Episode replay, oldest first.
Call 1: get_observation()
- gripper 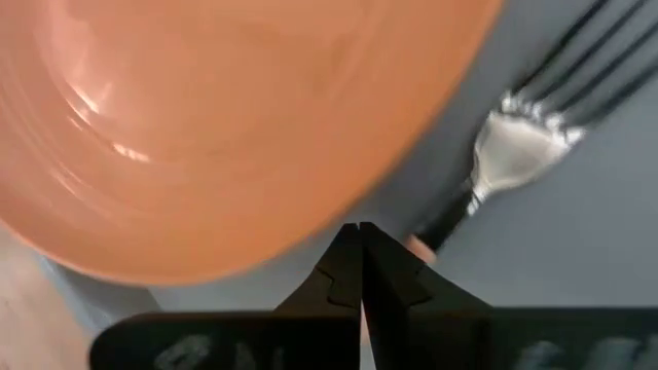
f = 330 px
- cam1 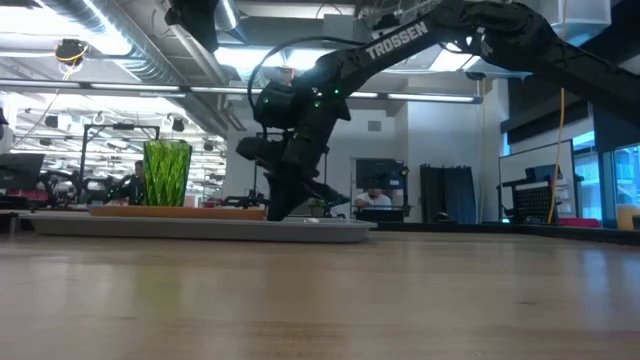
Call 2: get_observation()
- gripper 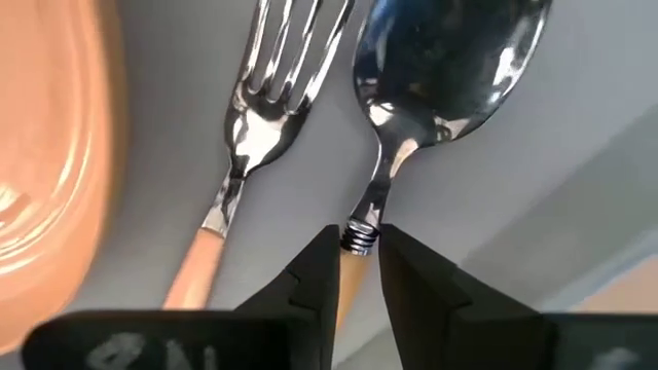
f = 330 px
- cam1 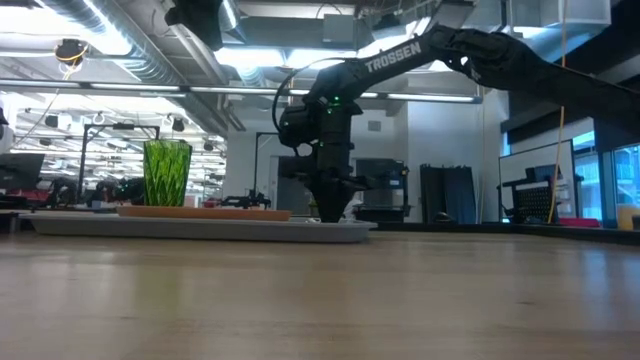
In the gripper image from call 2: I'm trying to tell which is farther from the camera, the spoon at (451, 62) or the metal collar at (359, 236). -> the metal collar
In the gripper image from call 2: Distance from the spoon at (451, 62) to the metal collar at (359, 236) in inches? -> Close to 2.2 inches.
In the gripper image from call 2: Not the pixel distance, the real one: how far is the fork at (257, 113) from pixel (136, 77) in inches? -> It's about 1.5 inches.
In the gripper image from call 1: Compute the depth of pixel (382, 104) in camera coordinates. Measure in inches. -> Close to 4.5 inches.
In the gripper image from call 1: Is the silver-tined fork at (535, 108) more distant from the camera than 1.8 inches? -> yes
